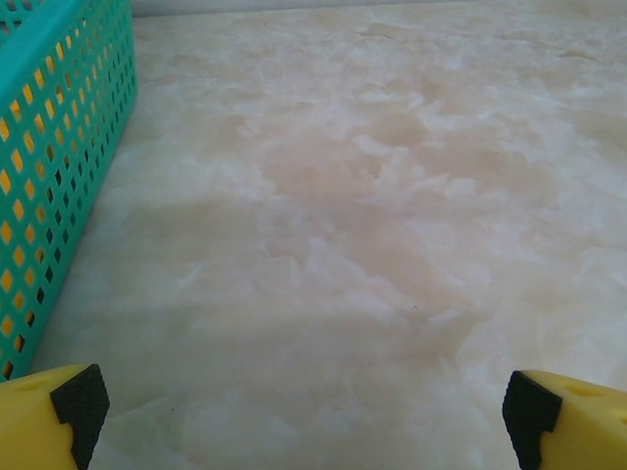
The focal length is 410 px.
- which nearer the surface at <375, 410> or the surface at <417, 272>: surface at <375, 410>
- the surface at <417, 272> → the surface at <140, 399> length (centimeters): 13.2
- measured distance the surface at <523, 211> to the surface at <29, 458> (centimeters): 22.7
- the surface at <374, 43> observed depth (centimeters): 34.4
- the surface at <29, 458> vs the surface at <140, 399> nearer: surface at <29, 458>
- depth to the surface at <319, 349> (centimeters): 17.0
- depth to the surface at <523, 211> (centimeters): 22.0
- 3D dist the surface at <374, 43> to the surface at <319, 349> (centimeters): 27.5
